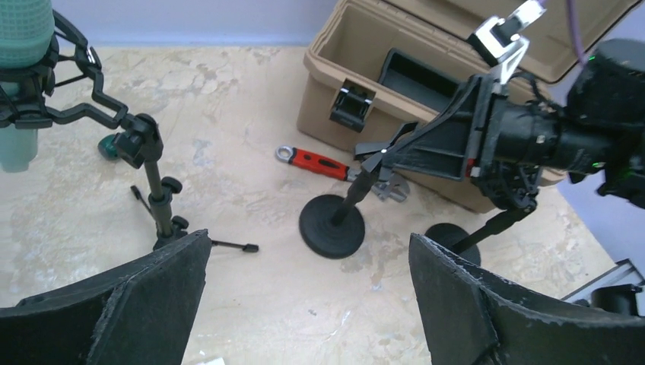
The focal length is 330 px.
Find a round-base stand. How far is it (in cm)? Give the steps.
Pixel: (335, 239)
Edge pixels: (305, 207), (359, 247)
Size in the image = √((359 - 305)² + (247 - 207)²) = 67 px
Real size ≈ 10.8 cm
Distance = focal length × real size / size in the image = 330 × 10.8 / 67 = 53.2 cm
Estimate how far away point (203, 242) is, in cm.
13.6
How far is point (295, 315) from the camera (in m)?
0.448
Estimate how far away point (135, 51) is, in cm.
60.8
